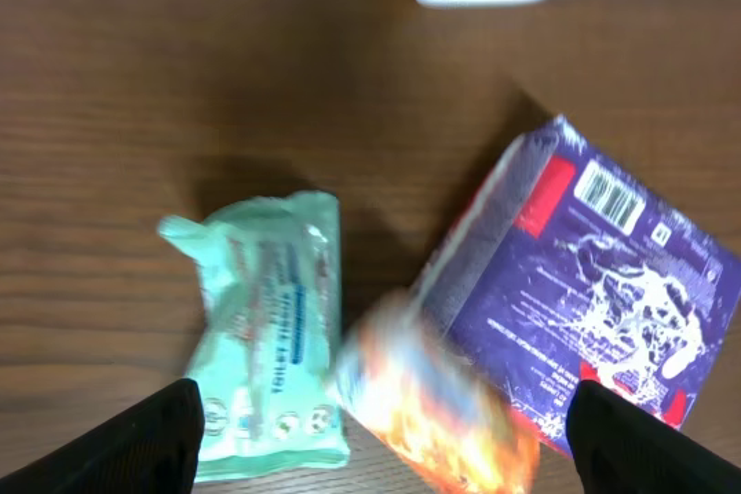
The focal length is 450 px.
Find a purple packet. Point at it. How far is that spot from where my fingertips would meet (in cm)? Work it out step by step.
Where the fingertips would meet: pixel (378, 405), depth: about 9.5 cm
Purple packet: pixel (577, 288), depth: about 18.2 cm
Forward = object depth - fingertip depth = 18.2 - 9.5 = 8.7 cm
Right of the fingertips: about 8.0 cm
Down from the fingertips: about -1.7 cm
Total distance = sqrt(forward^2 + right^2 + down^2) = sqrt(8.7^2 + 8.0^2 + (-1.7)^2) = 11.9 cm
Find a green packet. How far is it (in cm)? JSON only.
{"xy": [262, 248], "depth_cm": 17.2}
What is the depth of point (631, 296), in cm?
18.8
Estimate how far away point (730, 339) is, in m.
0.277
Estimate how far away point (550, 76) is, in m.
0.254
